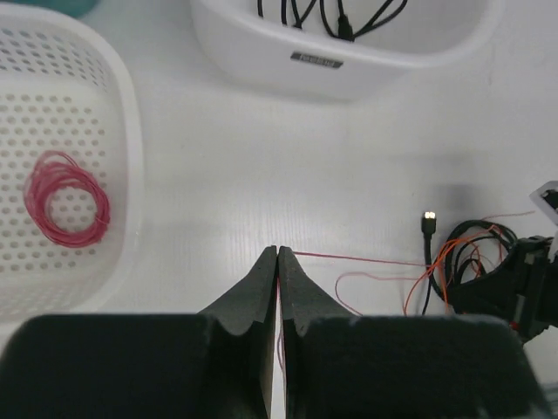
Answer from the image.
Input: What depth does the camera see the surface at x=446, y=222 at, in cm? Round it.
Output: approximately 42 centimeters
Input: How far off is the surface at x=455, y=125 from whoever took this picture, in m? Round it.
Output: approximately 0.44 meters
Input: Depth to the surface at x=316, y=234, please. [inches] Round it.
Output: approximately 15 inches
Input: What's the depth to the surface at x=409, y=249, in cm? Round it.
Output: approximately 41 centimeters
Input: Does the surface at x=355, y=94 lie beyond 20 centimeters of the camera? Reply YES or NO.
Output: YES
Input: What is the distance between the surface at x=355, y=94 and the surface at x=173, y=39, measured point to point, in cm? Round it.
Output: approximately 21 centimeters
